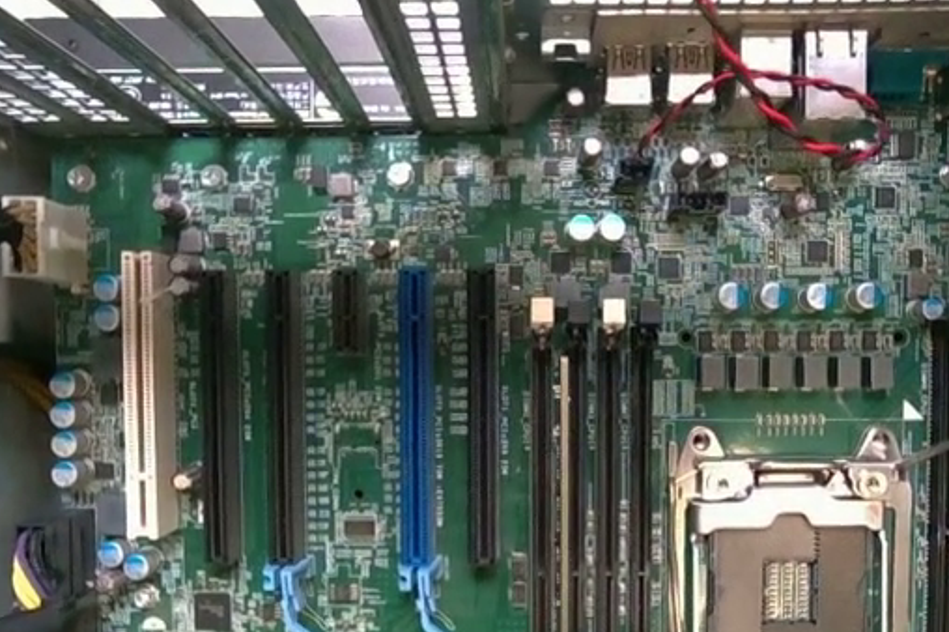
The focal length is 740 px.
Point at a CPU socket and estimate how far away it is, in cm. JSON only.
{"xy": [793, 591], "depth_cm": 23.2}
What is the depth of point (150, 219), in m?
0.23
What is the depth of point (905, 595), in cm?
23.1
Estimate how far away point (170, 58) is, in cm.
22.8
